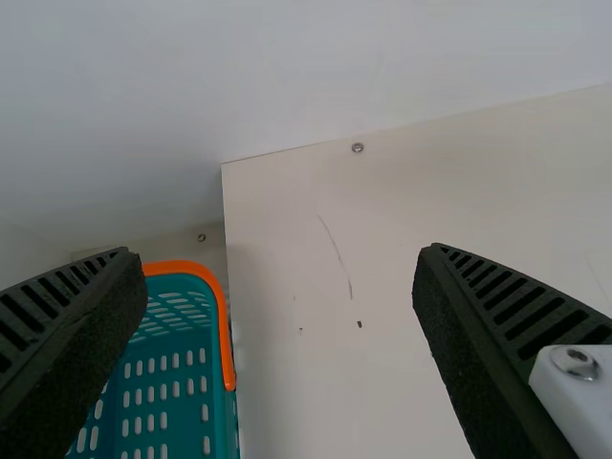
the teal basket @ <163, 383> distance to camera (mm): 514
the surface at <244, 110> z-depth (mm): 408
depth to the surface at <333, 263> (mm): 402
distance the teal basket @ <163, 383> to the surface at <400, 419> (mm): 340
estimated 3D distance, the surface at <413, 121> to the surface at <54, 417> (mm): 460
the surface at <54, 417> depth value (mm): 73
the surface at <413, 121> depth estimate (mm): 462
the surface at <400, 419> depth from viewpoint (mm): 330
